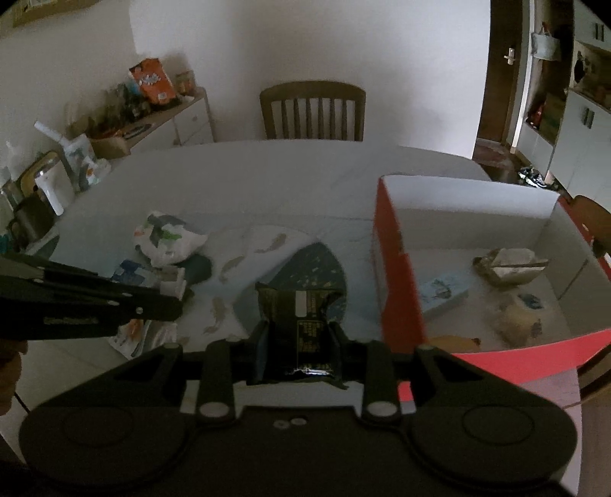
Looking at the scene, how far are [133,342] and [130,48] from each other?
1.445m

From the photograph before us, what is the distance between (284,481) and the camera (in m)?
0.037

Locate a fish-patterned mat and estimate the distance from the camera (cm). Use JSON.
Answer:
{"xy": [267, 244], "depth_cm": 39.4}

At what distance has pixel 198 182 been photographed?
54.1cm

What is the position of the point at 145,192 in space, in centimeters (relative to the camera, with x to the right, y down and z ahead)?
(-33.6, -15.3, 54.5)

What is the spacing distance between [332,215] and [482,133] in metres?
2.964

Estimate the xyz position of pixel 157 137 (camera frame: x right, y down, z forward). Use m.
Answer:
(-0.514, -0.452, 0.875)

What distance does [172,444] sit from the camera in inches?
1.67

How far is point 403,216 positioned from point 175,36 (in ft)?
4.417

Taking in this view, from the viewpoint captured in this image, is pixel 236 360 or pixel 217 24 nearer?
pixel 236 360

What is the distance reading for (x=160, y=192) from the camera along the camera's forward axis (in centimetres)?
53.3

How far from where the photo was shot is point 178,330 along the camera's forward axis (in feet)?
1.005

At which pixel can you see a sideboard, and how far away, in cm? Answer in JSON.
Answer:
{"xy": [160, 118], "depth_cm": 91.4}

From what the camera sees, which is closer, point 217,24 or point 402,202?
point 402,202

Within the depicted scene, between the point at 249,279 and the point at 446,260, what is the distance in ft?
0.850

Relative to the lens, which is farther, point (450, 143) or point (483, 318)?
point (450, 143)

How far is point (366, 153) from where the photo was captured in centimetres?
56.5

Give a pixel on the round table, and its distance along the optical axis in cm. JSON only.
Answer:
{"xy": [267, 172], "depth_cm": 54.0}

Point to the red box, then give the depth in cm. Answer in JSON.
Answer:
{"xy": [397, 290], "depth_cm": 23.1}

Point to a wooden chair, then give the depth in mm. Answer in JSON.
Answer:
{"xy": [313, 111], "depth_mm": 1144}

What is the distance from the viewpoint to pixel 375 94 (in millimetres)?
1048

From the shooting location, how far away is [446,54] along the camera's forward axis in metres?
0.828

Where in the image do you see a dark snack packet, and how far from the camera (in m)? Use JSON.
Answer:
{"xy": [300, 317], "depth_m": 0.141}
